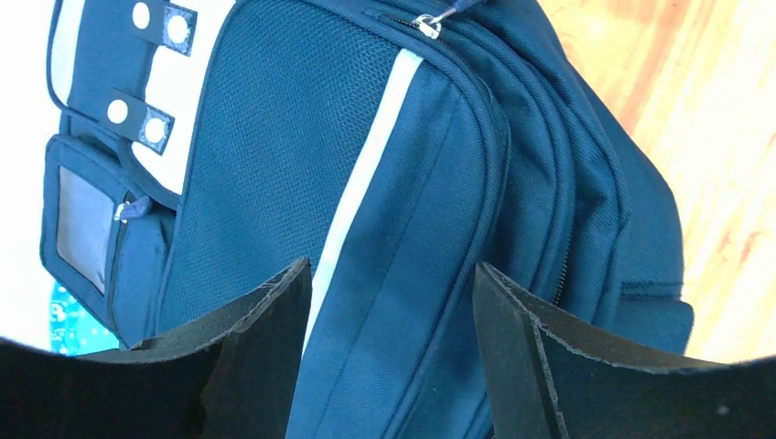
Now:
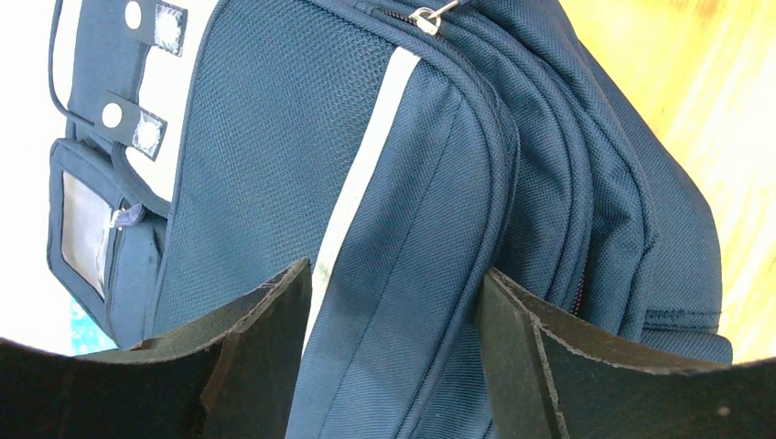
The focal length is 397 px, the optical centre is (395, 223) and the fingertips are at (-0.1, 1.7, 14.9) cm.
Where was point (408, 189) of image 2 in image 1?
[411, 177]
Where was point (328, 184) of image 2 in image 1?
[335, 174]
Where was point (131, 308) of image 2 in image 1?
[136, 298]
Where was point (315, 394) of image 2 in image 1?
[321, 370]
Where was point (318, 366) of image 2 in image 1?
[323, 347]
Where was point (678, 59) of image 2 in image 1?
[644, 65]
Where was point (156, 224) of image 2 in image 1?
[162, 216]
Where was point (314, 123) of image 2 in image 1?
[324, 118]
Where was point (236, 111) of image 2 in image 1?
[249, 106]
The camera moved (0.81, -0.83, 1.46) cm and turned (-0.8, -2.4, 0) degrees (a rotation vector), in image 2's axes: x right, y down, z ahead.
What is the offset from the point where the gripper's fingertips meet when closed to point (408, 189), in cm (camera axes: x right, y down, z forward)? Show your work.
Match in image 1: (411, 177)
Lens distortion: small
Corrected for the turn = (411, 177) rotated by (0.8, 2.4, 0) degrees = (428, 171)
Disparity in x = 428 - 408 = 20 px
Pixels from centre = 428 - 395 = 33 px
Depth = (focal length * move right - pixels from centre * move ahead) / disparity = (397 * 0.81 - 33 * 1.46) / 20 = (321.57 - 48.18) / 20 = 273.39 / 20 = 13.7 cm
Right of the camera = (x - centre x) * depth / focal length = (408 - 395) * 13.7 / 397 = 0.4 cm
Down from the camera = (y - centre y) * depth / focal length = (189 - 223) * 13.7 / 397 = -1.2 cm
From the fingertips = (right, down, depth) - fingertips = (0.4, -1.2, 13.7) - (-0.1, 1.7, 14.9) = (0.5, -2.9, -1.2) cm
Between the fingers? no
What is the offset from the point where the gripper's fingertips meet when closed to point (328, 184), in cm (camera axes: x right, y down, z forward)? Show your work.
Match in image 1: (335, 174)
Lens distortion: small
Corrected for the turn = (335, 174) rotated by (0.8, 2.4, 0) degrees = (352, 169)
Disparity in x = 352 - 328 = 24 px
Pixels from centre = 352 - 395 = -43 px
Depth = (focal length * move right - pixels from centre * move ahead) / disparity = (397 * 0.81 - (-43) * 1.46) / 24 = (321.57 - (-62.78)) / 24 = 384.35 / 24 = 16.0 cm
Right of the camera = (x - centre x) * depth / focal length = (328 - 395) * 16.0 / 397 = -2.7 cm
Down from the camera = (y - centre y) * depth / focal length = (184 - 223) * 16.0 / 397 = -1.6 cm
From the fingertips = (right, down, depth) - fingertips = (-2.7, -1.6, 16.0) - (-0.1, 1.7, 14.9) = (-2.6, -3.3, 1.1) cm
Between the fingers? no
